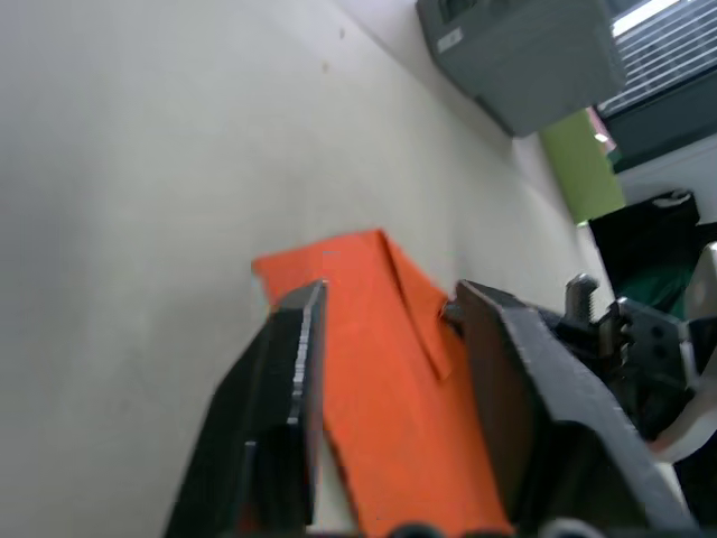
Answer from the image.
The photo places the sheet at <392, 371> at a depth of 163 mm.
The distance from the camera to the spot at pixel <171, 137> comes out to 128 mm.
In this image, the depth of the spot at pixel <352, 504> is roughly 130 mm.
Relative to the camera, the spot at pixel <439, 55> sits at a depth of 353 mm.
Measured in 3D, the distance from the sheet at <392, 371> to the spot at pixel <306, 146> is 95 mm.
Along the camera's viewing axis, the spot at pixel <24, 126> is 98 mm out.
